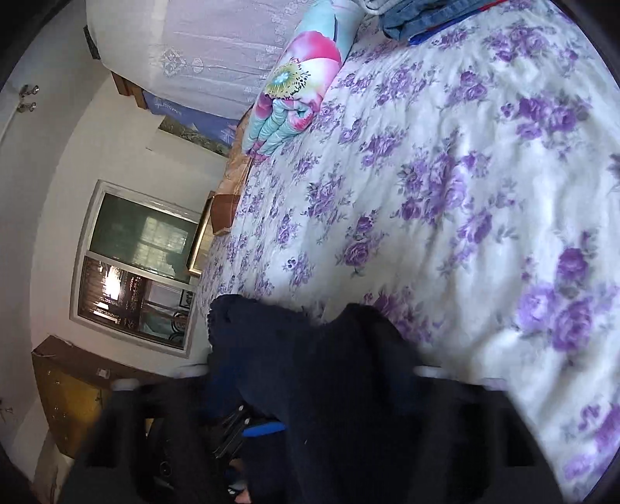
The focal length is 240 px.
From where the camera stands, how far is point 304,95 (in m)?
0.326

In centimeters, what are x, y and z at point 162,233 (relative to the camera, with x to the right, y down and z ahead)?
(-117.3, -24.4, 159.9)

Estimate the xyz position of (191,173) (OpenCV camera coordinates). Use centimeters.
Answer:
(-91.8, -69.2, 156.0)

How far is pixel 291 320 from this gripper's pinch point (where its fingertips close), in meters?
0.087

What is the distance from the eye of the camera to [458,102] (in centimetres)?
12.2

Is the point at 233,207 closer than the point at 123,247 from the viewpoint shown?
Yes

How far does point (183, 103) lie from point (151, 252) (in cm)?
119.2

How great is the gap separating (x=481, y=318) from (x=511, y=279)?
0.023m

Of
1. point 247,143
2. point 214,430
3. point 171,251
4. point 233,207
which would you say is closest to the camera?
point 214,430

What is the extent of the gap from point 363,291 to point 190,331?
76.25 inches

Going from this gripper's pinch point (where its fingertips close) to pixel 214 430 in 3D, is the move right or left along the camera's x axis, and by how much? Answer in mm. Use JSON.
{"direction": "left", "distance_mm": 118}

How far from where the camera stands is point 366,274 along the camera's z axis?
0.175m

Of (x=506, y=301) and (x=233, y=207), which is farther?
(x=233, y=207)

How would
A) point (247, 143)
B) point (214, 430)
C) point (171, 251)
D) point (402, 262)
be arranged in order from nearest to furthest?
point (402, 262), point (214, 430), point (247, 143), point (171, 251)

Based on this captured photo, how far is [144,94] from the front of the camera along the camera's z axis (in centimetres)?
99.6

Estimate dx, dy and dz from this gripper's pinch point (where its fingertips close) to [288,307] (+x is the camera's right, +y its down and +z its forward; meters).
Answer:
(-0.028, 0.012, 0.138)

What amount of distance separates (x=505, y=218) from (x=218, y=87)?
114.2 centimetres

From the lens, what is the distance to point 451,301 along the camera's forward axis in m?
0.108

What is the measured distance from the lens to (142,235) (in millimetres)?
1522

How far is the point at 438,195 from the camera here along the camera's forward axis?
0.428 ft

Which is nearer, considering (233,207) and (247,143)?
(247,143)

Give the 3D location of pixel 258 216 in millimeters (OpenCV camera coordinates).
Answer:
(-117, -105, 504)

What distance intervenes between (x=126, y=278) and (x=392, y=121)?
2.145m

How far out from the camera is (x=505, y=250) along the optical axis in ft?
0.279

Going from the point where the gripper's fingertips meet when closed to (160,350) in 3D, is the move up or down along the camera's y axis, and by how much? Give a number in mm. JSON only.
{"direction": "down", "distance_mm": 677}

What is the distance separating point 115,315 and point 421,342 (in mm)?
2338

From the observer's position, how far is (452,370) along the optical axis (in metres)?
0.095
